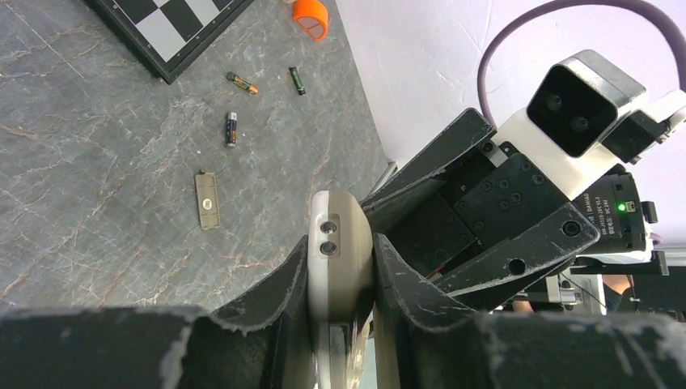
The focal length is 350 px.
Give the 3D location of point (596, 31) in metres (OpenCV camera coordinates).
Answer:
(0.425, -0.281, 0.593)

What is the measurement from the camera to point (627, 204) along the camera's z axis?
22.2 cm

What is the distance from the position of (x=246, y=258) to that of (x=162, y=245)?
0.104 m

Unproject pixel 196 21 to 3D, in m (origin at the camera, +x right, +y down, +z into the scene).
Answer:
(-0.156, -0.178, 0.355)

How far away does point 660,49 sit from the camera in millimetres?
576

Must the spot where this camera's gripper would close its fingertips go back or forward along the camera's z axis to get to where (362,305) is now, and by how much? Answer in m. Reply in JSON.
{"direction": "back", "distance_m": 0.037}

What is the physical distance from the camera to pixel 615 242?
0.223m

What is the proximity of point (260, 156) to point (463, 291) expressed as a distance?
339 millimetres

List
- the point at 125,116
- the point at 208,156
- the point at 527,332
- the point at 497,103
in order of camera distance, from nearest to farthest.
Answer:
the point at 527,332
the point at 125,116
the point at 208,156
the point at 497,103

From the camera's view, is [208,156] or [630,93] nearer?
[630,93]

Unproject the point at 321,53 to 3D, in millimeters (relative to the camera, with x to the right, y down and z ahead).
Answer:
(-48, -248, 613)

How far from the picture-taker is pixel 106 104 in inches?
11.37

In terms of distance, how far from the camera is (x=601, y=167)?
18.9cm

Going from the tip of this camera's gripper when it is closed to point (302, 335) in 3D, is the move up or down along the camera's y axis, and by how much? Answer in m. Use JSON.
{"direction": "down", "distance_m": 0.017}

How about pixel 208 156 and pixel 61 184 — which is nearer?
pixel 61 184

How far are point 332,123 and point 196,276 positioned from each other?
0.359 m

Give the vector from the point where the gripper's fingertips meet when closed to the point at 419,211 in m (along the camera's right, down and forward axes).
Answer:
(0.047, -0.009, 0.073)

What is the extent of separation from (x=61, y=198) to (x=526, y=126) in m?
0.324

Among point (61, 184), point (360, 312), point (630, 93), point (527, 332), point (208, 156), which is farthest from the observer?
point (208, 156)

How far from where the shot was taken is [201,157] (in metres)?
0.365

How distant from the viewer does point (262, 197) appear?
1.439 ft

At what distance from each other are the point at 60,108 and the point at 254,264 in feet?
0.775

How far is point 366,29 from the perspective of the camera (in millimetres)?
722

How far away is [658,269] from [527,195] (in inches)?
15.09

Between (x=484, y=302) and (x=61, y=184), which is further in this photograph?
(x=61, y=184)

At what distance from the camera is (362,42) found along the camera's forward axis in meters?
0.736

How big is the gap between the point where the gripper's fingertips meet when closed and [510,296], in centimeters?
9.8
